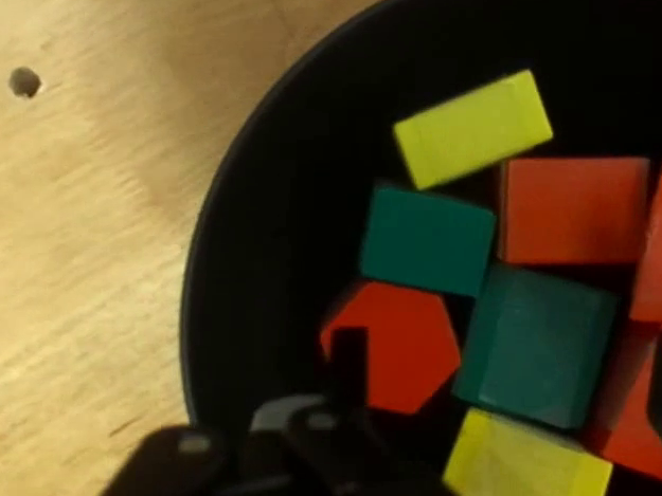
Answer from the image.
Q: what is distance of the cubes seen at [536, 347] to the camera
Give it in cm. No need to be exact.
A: I'd estimate 21 cm.
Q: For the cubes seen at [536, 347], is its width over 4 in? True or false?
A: false
